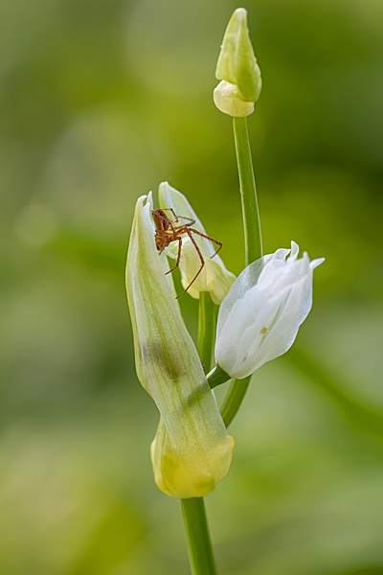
Tell me how far it is between the spider at 175,236 and the green stem at 250,244.
0.6 in.

Depth estimate for the spider at 175,236, please.
3.8 in.

Say the depth of the point at 152,332.
3.2 in.

Let me know the depth of the flower bud at 172,373.
3.3 in.

does the green stem at 250,244 exceed 5 in in distance from the camera
No.

Find the distance between the point at 175,459 and the camera.
3.4 in.

Please report the distance between the lens and the point at 159,377.
3.3 in.

Tell me how far into the scene the point at 166,311 sits, measured from the camera.
3.2 in.

